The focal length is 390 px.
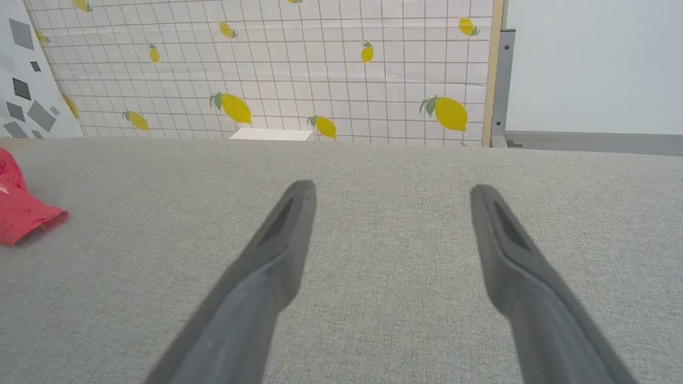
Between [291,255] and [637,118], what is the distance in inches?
49.47

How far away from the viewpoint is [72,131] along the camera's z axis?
1328 millimetres

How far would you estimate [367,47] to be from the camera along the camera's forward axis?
2.995ft

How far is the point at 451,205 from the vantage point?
365mm

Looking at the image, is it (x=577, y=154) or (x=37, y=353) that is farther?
(x=577, y=154)

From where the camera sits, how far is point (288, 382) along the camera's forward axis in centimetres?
24.8

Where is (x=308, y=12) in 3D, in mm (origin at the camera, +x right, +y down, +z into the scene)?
(-77, -424, 906)

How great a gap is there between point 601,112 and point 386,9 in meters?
0.68

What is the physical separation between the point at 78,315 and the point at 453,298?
0.27 m

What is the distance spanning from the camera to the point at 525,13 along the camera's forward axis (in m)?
0.94

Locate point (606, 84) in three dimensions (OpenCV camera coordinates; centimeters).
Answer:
(71.8, -29.0, 97.6)

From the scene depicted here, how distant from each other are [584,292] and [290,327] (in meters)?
0.20

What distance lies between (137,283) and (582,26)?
3.577 ft

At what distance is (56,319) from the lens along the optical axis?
31.1cm

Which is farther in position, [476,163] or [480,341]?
[476,163]

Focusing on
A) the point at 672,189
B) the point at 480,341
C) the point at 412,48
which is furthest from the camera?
the point at 412,48

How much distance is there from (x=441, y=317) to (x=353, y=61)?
2.584ft

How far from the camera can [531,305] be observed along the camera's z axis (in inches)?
2.92

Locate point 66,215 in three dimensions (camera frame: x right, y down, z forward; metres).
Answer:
(-0.269, 0.022, 0.412)

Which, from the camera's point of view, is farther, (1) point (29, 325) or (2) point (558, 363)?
(1) point (29, 325)

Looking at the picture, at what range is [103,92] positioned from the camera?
3.944ft

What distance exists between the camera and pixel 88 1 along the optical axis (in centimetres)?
104.2

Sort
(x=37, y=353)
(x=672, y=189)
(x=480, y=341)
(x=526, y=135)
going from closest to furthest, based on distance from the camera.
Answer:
(x=480, y=341) < (x=37, y=353) < (x=672, y=189) < (x=526, y=135)
